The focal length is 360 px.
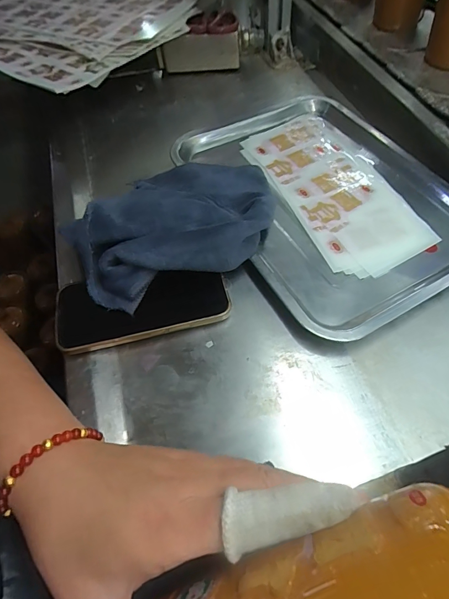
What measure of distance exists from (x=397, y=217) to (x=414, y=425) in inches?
9.39

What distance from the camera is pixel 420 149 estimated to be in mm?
456

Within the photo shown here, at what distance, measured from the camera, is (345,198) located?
433 millimetres

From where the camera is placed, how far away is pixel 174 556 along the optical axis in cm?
16.2

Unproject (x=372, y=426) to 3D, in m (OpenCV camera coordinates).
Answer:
(0.121, 0.104, 0.290)

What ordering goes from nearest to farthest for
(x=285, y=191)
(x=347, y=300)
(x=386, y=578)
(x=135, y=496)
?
(x=386, y=578)
(x=135, y=496)
(x=347, y=300)
(x=285, y=191)

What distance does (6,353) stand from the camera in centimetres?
26.3

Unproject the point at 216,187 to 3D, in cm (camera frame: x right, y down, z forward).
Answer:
(-0.8, -12.5, 40.5)

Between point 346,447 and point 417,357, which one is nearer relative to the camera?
point 346,447

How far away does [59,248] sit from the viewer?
40.2 cm

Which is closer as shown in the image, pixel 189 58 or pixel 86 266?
pixel 86 266

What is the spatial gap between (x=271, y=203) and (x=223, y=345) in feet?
0.513

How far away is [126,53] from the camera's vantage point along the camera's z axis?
1.727 ft

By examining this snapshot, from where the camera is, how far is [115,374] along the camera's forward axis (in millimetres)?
326

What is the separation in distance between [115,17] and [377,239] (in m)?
0.536

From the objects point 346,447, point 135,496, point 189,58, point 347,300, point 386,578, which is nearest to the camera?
point 386,578

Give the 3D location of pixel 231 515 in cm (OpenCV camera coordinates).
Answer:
(0.4, 9.4, 15.9)

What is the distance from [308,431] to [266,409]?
38mm

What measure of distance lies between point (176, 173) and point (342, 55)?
399mm

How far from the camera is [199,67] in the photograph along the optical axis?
2.035ft

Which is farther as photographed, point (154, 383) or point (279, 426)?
point (154, 383)

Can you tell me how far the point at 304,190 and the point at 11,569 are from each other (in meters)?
0.436

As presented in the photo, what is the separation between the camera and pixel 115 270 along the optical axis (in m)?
0.341
